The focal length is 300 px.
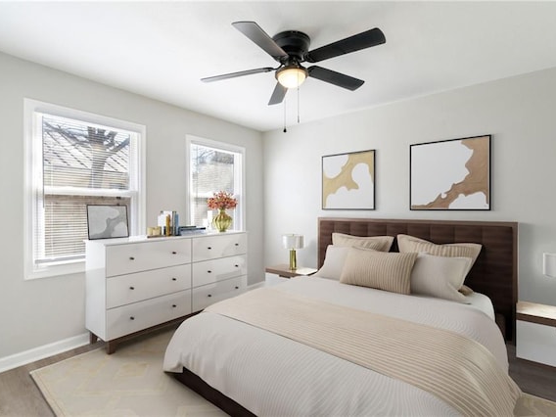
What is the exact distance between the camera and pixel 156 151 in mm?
3536

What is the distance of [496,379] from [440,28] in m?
2.24

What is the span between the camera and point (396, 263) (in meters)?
2.71

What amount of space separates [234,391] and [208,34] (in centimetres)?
239

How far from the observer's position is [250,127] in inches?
186

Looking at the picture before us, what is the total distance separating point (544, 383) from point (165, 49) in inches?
154

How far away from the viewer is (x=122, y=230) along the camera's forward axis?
3147 millimetres

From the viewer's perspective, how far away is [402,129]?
356 cm

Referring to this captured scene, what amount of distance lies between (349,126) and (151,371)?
3.50 meters

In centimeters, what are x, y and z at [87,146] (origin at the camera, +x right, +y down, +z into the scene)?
(-193, -63, 302)

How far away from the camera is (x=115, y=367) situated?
97.0 inches

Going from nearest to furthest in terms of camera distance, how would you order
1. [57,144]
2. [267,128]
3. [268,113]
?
[57,144] → [268,113] → [267,128]

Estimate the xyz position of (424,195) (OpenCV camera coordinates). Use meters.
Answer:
(1.67, -0.15, 3.39)

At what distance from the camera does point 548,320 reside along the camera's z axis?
239cm

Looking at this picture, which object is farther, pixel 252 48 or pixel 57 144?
pixel 57 144

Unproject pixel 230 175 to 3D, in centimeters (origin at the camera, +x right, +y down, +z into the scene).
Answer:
(-73, -50, 457)

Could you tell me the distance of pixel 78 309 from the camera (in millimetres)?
2881

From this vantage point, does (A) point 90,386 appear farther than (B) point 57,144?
No

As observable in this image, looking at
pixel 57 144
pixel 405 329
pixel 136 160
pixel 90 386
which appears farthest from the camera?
pixel 136 160

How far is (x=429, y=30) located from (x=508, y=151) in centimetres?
158

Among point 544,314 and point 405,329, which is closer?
point 405,329

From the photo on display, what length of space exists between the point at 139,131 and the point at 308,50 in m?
2.11

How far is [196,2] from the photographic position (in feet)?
6.05
